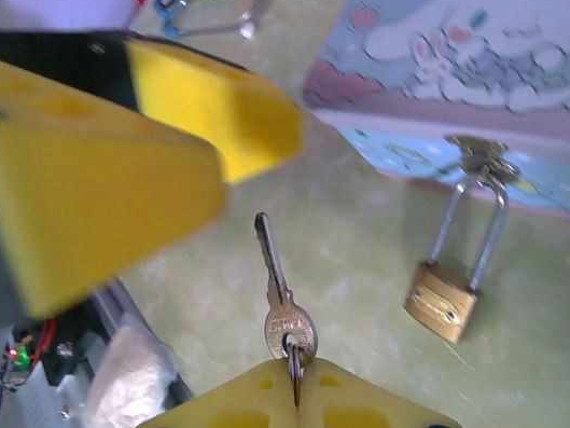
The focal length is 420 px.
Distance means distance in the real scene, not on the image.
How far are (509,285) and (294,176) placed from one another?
15.2cm

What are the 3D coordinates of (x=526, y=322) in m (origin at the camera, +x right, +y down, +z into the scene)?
(0.102, 0.046, 0.175)

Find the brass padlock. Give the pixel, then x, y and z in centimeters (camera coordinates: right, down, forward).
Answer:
(442, 302), at (6.9, 3.9, 18.2)

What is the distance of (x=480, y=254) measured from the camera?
0.196 m

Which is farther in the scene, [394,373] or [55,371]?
[55,371]

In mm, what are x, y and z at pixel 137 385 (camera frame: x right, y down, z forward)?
(-99, 115, 280)

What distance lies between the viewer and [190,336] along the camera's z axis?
0.291 metres

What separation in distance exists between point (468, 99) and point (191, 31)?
0.390 m

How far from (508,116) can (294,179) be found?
16.7 cm

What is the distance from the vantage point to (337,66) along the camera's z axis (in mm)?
193

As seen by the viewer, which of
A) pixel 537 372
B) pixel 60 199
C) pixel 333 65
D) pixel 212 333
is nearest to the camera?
pixel 60 199

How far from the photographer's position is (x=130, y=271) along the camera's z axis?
0.364 metres

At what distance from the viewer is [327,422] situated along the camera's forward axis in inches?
2.69

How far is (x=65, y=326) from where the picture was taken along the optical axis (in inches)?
14.83

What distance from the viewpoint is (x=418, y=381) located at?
19.2 cm

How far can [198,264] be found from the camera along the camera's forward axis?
314 millimetres

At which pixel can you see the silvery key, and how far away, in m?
[285, 303], 0.097 m

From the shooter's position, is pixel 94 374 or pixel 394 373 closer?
pixel 394 373

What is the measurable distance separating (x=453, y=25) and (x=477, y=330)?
13.0 centimetres
